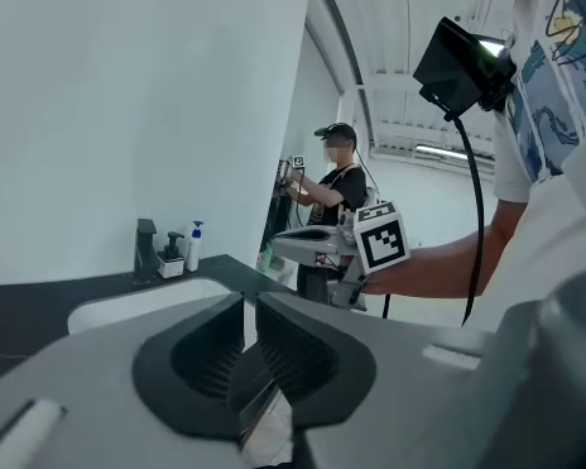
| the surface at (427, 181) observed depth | 3540 mm |
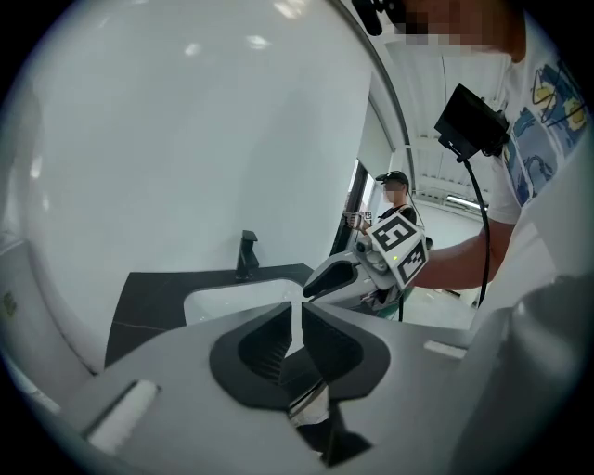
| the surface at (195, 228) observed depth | 409 mm |
